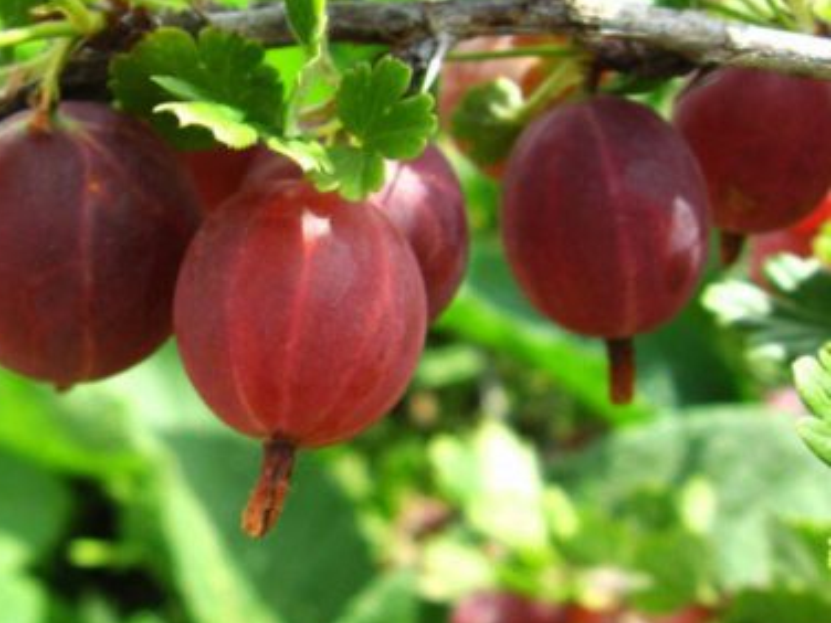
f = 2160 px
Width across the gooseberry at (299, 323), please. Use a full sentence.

The width of the gooseberry at (299, 323) is 0.019 metres.

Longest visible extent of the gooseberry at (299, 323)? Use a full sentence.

Lengthwise, the gooseberry at (299, 323) comes in at around 0.027 metres.

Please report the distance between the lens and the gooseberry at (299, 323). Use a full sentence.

The distance from the camera to the gooseberry at (299, 323) comes out to 0.167 metres.

